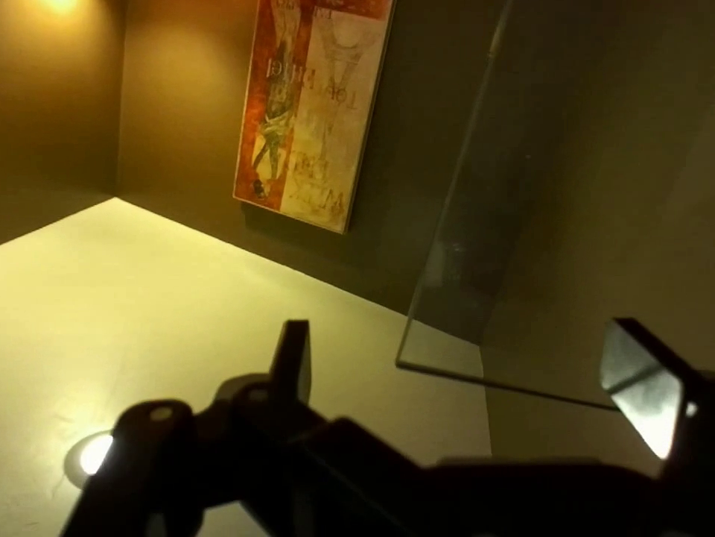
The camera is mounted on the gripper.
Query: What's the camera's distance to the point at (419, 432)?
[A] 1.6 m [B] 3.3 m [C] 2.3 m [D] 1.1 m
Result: A
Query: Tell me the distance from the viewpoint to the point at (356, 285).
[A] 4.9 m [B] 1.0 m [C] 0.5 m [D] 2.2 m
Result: D
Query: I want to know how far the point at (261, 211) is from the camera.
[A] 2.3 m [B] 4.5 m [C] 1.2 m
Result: A
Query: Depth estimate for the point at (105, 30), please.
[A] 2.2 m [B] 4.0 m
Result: A
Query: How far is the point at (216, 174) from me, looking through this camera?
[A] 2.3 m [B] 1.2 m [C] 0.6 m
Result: A
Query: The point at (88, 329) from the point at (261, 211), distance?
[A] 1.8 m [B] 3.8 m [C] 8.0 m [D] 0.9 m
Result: D
